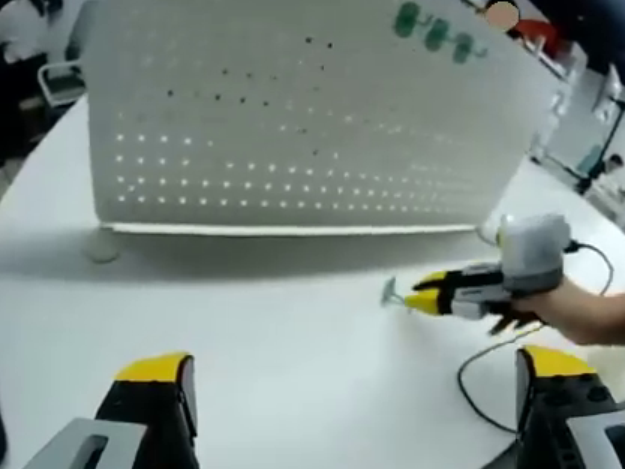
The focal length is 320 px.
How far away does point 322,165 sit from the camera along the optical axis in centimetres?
39.3

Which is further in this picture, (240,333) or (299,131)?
(299,131)

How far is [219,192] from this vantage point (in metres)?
0.37

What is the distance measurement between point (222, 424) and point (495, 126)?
1.822 ft

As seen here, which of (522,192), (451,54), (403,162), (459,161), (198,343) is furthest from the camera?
(522,192)

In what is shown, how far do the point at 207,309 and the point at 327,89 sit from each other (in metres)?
0.27

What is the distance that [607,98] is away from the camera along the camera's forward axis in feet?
4.02

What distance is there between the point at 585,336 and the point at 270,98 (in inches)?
16.32

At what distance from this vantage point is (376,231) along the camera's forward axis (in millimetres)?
516

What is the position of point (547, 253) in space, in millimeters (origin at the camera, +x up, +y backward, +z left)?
(-22, -229, -209)

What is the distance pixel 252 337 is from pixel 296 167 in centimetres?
20.5

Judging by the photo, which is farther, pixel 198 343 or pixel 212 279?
pixel 212 279

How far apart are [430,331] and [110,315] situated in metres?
0.37

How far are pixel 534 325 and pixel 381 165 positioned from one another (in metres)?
0.36

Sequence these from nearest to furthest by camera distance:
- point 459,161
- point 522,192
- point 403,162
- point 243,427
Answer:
point 243,427
point 403,162
point 459,161
point 522,192

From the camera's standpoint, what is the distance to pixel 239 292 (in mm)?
344

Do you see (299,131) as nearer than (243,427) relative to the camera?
No

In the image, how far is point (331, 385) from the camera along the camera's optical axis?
0.928 feet

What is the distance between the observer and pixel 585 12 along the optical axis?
78.35 inches

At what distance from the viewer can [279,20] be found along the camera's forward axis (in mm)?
258

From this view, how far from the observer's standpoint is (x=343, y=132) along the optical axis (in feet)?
1.22

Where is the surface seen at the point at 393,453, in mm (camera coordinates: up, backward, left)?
(-201, -233, -65)

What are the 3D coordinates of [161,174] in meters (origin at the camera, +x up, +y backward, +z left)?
(0.063, -0.327, 0.173)
